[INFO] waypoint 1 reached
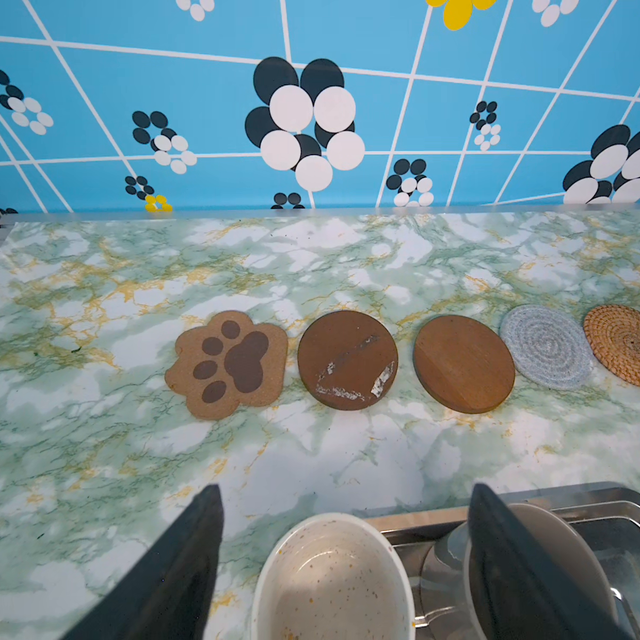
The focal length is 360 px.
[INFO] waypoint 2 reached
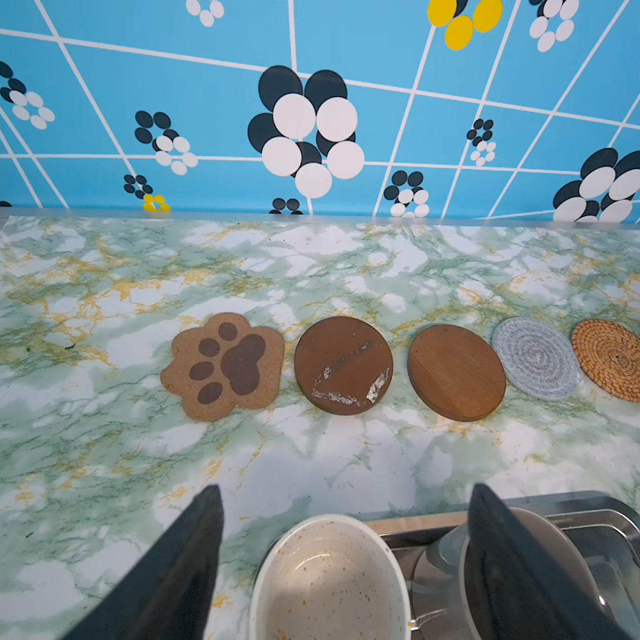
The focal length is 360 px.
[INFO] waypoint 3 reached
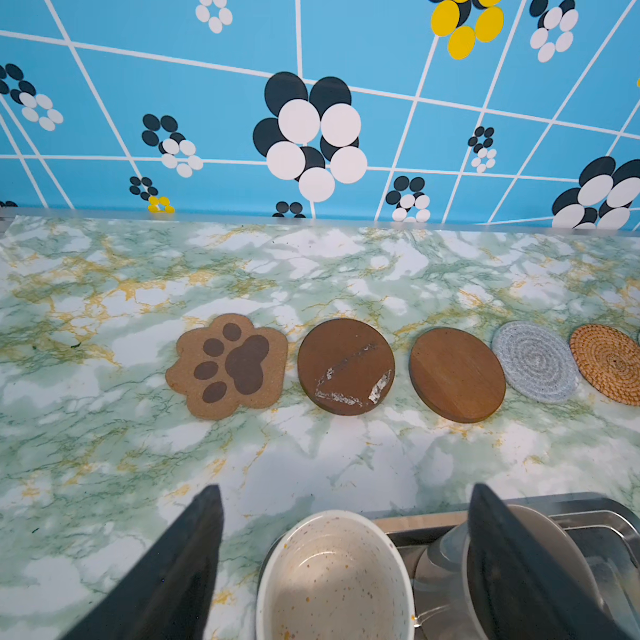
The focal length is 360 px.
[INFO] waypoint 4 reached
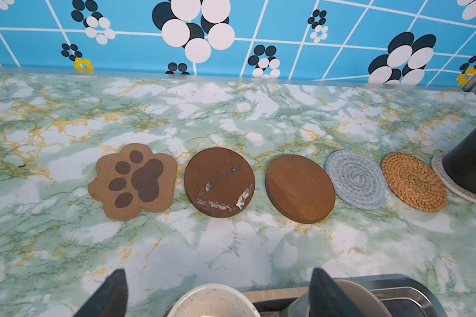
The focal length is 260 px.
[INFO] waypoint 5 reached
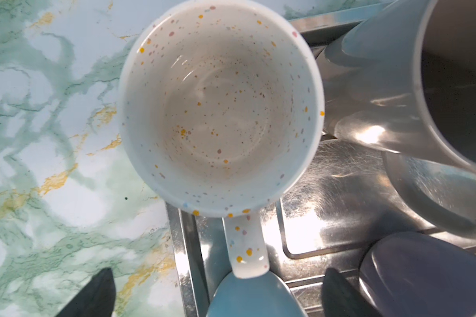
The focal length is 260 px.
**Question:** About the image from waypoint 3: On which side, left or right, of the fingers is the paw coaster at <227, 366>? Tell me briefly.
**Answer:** Left, as far as I can tell.

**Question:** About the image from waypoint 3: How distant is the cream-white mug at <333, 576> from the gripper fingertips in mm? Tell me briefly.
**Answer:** Roughly 244 millimetres.

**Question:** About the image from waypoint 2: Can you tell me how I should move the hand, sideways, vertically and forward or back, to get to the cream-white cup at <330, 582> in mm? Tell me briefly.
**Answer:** Estimate: 8 millimetres left, 220 millimetres down and 94 millimetres forward.

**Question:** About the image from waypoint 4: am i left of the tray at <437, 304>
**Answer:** yes

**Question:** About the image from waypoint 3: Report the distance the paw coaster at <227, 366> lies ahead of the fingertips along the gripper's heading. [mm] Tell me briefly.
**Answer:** 252 millimetres forward.

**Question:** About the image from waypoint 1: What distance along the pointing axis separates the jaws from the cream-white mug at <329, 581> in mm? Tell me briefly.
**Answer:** The cream-white mug at <329, 581>: 93 millimetres.

